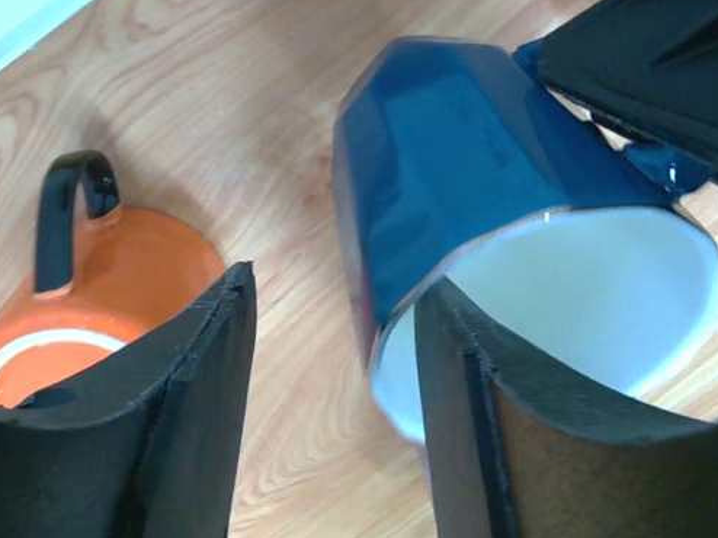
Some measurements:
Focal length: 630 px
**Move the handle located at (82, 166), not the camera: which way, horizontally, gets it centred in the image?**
Right

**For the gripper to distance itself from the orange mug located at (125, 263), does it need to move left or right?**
Right

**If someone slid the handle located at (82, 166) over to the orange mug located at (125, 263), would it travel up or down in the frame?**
Down

